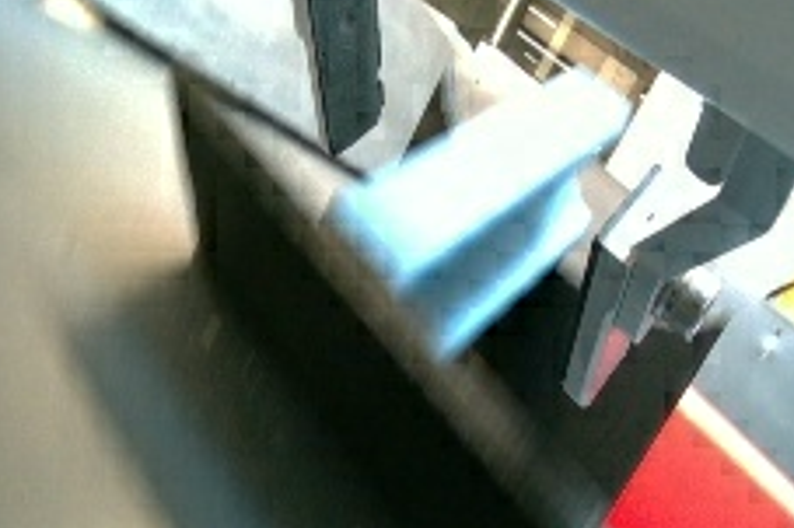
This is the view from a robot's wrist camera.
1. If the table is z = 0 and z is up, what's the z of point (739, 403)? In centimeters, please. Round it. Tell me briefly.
Its height is 6 cm.
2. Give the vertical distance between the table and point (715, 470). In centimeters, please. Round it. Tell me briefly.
It's 4 cm up.
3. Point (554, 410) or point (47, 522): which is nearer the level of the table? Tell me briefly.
Point (47, 522) is lower.
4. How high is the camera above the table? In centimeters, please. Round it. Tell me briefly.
The camera is at 6 cm.
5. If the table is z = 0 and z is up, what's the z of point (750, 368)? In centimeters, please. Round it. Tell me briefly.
Its height is 9 cm.
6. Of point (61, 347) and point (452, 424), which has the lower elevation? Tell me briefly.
Point (61, 347) is lower.
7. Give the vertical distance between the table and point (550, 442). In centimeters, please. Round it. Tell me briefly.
Its height is 2 cm.
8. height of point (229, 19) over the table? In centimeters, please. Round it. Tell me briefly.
It's 3 cm up.
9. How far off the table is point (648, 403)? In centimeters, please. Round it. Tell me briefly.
It's 5 cm up.
